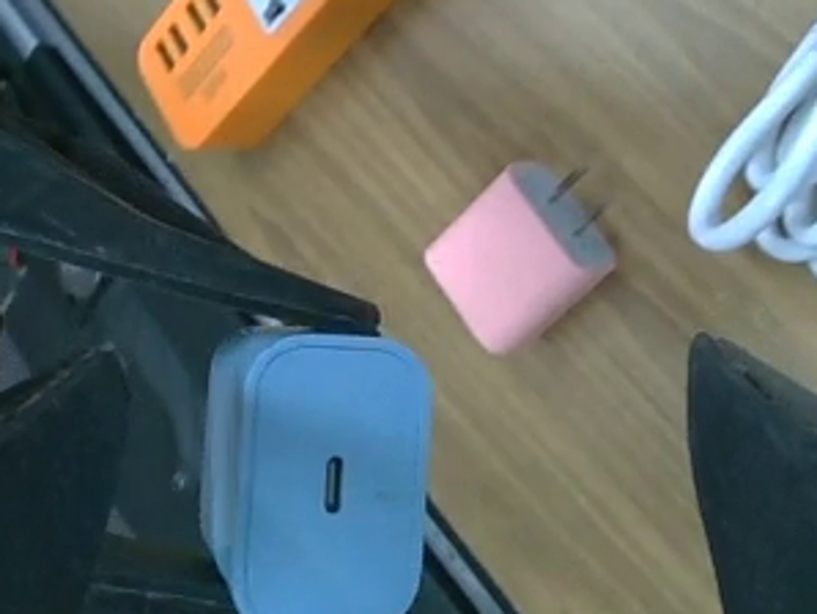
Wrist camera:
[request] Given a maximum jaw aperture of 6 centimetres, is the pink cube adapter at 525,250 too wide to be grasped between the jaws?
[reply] No
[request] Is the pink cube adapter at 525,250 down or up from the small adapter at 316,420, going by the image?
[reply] Up
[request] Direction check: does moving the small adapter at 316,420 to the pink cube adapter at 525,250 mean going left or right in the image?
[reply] Right
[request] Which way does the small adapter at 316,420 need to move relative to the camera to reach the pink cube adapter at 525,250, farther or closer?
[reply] Farther
